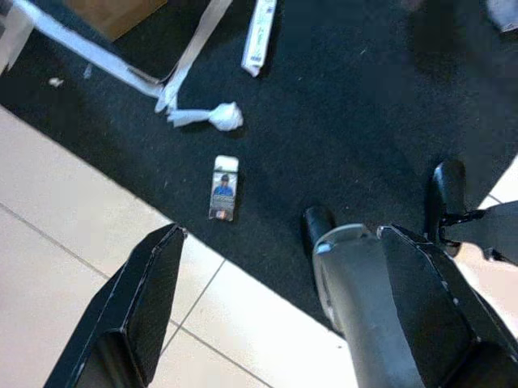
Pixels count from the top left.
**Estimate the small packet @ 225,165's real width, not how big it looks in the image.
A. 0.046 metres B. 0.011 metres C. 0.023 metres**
A

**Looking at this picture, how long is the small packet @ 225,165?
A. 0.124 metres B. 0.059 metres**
A

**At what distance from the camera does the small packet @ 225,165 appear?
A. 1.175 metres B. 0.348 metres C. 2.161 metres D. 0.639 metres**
D

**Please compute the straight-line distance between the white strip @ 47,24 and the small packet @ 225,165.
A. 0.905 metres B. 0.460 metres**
B

